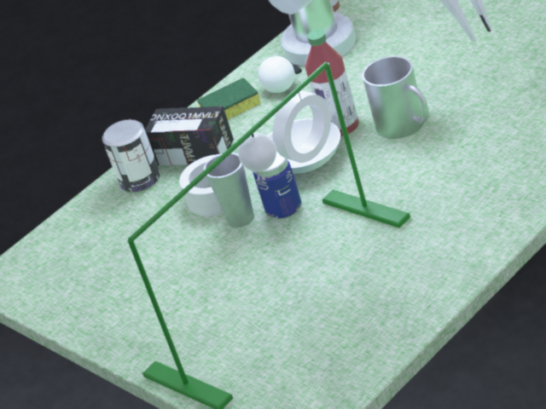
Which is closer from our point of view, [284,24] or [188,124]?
[188,124]

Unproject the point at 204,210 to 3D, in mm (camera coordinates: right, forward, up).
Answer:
(-115, 2684, -11)

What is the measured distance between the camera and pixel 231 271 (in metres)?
2.558

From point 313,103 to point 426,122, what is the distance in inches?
15.07

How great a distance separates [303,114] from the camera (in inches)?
112.47

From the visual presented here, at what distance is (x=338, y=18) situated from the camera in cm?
301.8

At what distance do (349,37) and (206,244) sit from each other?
1.864 ft

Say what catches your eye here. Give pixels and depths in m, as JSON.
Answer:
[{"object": "cup", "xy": [231, 190], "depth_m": 2.588}, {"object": "ball", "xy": [276, 74], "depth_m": 2.886}]

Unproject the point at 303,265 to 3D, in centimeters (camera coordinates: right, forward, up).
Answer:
(4.8, 252.5, -9.6)

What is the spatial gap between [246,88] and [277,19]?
6.130ft

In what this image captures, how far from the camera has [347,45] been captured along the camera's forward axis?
116.93 inches

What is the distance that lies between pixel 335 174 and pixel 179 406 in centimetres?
55.0

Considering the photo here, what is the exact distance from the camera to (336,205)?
261.3cm

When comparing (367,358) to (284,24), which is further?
(284,24)

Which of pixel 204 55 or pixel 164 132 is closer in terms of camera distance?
pixel 164 132

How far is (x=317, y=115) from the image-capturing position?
2.457 meters

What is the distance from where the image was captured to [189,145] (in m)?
2.790

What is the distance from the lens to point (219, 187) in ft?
8.483
